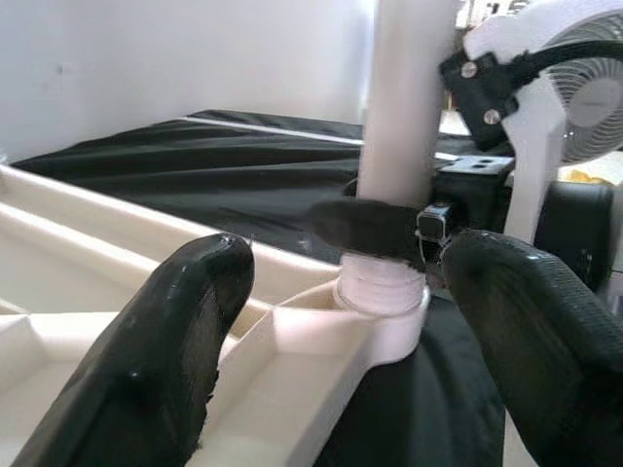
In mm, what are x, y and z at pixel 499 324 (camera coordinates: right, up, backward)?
(36, -17, -76)

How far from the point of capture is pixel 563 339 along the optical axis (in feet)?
0.20

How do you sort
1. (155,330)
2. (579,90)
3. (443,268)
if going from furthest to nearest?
(579,90), (443,268), (155,330)

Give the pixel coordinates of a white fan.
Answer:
(584, 78)

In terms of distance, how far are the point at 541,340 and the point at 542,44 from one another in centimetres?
11.3

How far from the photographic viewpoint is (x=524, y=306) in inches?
2.69

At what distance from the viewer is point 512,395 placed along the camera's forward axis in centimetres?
7.1

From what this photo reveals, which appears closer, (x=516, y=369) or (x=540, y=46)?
(x=516, y=369)

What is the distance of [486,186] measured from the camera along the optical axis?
0.15 m

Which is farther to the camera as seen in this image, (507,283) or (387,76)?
(387,76)

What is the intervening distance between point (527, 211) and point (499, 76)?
1.96 inches

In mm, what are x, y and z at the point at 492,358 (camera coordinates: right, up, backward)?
(35, -25, -78)

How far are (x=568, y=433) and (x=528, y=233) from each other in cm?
10.1

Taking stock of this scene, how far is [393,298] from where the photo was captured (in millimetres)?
215

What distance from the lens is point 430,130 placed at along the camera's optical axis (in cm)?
17.5

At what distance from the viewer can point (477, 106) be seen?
0.15 m

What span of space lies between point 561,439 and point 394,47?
0.15m

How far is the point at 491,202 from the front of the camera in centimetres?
15.5
